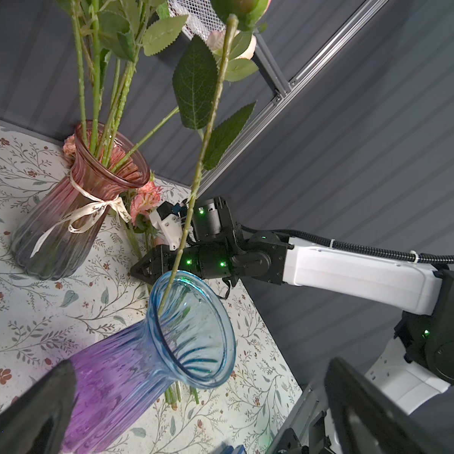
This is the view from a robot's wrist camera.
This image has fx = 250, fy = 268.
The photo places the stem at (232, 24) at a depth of 16.6 cm.
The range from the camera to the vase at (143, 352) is 21.6 cm.
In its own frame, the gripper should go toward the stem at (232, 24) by 2.3 cm to the right and 12.4 cm up.
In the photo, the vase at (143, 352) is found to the left of the gripper.
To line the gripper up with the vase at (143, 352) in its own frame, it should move 4.7 cm to the left and 9.8 cm down.
